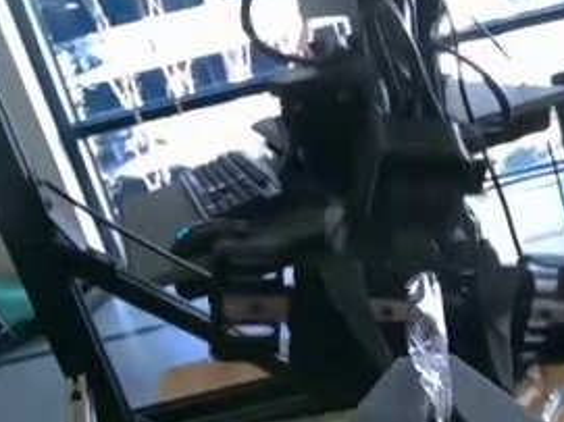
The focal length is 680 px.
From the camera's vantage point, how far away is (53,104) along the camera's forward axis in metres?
3.523

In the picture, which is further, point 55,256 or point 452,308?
point 55,256

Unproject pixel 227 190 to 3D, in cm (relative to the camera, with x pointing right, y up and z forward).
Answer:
(-8.9, 3.4, 120.2)

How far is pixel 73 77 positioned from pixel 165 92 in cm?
44.7

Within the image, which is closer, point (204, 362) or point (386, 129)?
point (386, 129)

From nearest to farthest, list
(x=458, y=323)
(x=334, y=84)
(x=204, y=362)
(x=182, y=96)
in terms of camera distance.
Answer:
1. (x=458, y=323)
2. (x=334, y=84)
3. (x=204, y=362)
4. (x=182, y=96)

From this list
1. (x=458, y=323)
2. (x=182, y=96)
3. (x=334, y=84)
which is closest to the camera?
(x=458, y=323)

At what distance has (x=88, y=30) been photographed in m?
3.445

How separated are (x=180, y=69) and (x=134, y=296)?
9.712ft

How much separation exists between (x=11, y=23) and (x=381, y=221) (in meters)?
3.428

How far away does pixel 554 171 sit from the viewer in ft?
11.436

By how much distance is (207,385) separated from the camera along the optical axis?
745mm

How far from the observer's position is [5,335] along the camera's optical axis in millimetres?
3226

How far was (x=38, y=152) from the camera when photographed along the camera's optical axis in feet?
11.314

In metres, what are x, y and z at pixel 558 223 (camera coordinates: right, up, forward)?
(1.236, -0.052, 2.880)

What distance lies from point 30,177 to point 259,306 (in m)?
0.352

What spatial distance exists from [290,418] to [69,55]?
3.167 metres

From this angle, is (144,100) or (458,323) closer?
(458,323)

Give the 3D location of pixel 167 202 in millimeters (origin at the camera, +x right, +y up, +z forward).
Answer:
(-207, 13, 1296)

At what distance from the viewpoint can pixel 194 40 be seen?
11.190ft

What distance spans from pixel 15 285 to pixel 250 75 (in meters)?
1.511

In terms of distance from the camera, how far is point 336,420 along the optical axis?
622mm

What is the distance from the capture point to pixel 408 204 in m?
0.311
